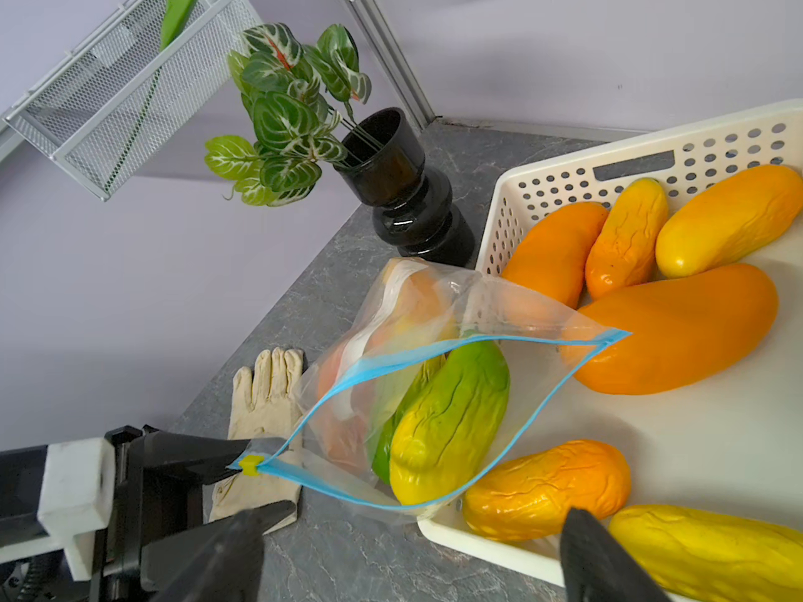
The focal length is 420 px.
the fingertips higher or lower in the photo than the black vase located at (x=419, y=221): lower
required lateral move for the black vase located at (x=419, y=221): right
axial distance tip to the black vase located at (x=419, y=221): 39.1 cm
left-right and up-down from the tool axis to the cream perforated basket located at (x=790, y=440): 24.5 cm to the right, 10.9 cm down
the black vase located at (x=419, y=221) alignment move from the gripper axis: 1.1 cm to the right, 4.8 cm down
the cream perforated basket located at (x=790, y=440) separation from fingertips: 30.4 cm
